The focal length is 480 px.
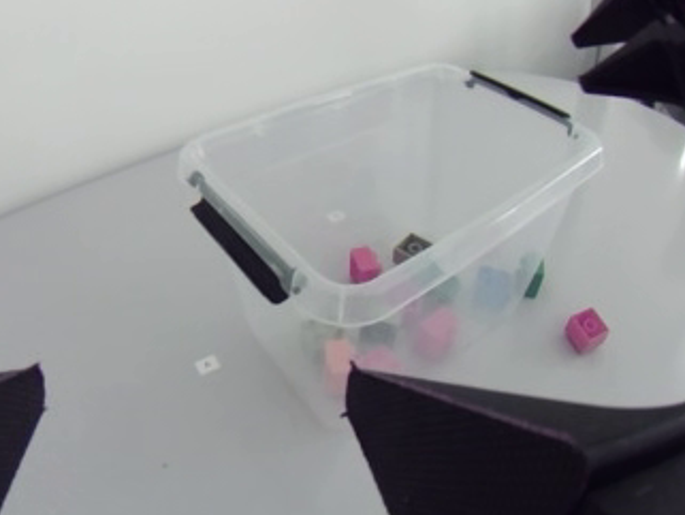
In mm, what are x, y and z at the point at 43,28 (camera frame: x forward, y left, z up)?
(463, 347, 290)

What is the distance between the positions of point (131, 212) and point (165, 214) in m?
0.047

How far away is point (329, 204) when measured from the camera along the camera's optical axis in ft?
1.381

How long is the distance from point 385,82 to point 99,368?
355 millimetres

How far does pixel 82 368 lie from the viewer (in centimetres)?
37.5

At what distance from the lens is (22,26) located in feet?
1.454

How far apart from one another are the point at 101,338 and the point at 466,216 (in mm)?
376

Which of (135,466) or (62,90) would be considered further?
(62,90)

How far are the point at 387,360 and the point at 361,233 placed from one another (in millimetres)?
165

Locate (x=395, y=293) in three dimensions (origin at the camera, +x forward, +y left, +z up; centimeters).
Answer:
(22.7, -2.5, -1.7)

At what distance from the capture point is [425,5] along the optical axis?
0.827 meters

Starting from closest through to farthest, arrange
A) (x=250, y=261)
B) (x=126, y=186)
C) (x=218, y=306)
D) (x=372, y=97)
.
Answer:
(x=250, y=261) < (x=372, y=97) < (x=218, y=306) < (x=126, y=186)

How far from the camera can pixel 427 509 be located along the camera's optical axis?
0.077 metres

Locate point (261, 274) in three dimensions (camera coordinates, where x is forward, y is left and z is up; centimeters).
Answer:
(24.4, 4.1, -0.9)

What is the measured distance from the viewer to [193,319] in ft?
1.404

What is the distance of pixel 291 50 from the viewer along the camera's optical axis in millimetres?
708

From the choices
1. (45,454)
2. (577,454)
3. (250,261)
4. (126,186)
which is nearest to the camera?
(577,454)

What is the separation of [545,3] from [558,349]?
102.3 cm

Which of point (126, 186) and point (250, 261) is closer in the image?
point (250, 261)

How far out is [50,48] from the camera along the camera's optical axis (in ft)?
1.579

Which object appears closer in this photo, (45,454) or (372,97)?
(45,454)

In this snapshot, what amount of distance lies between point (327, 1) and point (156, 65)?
0.974ft

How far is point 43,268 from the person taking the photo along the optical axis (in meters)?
0.471
